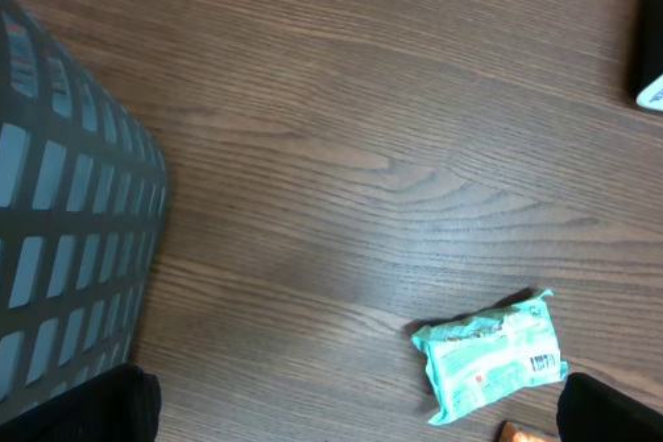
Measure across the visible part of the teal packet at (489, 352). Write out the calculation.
Real size ≈ 7.0 cm
Endpoints: (477, 313), (503, 398)
Size in pixels = sqrt((503 - 477)^2 + (398 - 313)^2) = 89 px
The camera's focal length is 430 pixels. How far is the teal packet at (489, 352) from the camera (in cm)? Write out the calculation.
Distance from the camera = focal length * real size / size in pixels = 430 * 7.0 / 89 = 33.8 cm
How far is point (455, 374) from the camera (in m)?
0.326
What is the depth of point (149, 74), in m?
0.339
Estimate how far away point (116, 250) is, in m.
0.236
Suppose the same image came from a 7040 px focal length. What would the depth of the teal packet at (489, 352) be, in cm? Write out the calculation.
Distance from the camera = focal length * real size / size in pixels = 7040 * 7.0 / 89 = 553.7 cm
